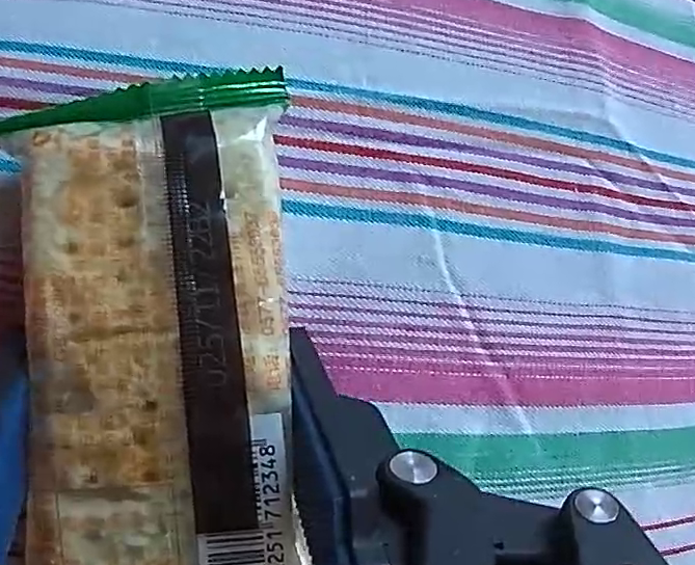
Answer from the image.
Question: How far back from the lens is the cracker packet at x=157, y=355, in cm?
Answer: around 9.8 cm

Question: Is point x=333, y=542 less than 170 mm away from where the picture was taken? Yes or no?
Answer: yes

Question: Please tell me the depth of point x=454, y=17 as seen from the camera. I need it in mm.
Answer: around 161 mm

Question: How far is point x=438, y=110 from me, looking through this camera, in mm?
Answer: around 152 mm

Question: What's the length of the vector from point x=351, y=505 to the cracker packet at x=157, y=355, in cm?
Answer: around 3.9 cm

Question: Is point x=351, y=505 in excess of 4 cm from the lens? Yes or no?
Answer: yes

